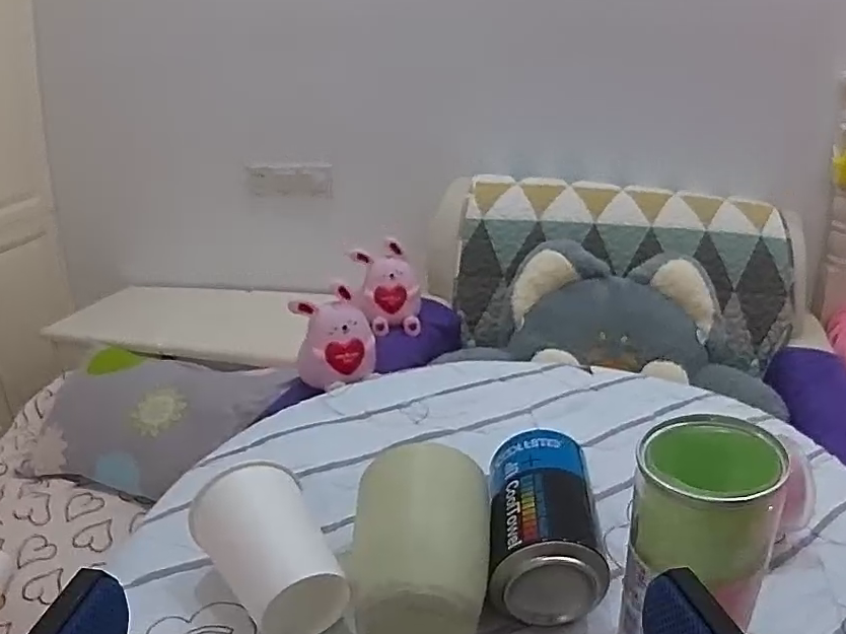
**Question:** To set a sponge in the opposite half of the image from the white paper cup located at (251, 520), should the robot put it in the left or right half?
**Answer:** right

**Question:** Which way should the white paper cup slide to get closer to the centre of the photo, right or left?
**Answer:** right

